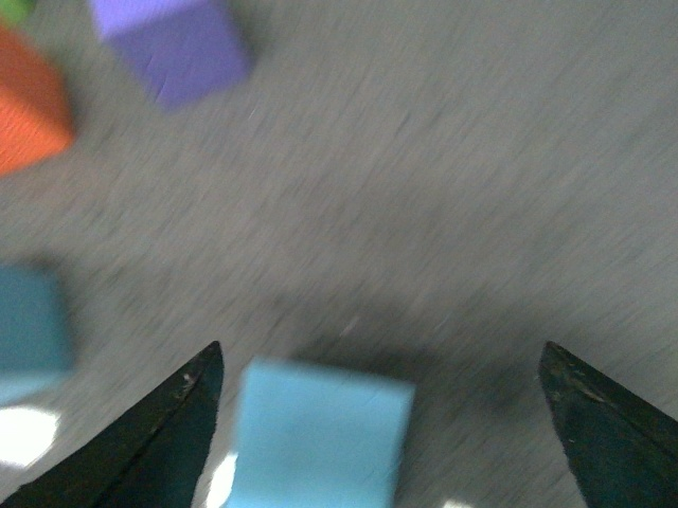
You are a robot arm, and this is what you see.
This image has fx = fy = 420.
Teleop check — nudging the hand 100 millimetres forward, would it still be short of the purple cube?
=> yes
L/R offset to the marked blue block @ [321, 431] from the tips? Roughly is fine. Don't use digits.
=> fourteen millimetres left
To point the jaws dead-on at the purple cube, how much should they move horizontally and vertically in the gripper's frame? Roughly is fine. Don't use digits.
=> ninety-four millimetres left / fifty-seven millimetres up
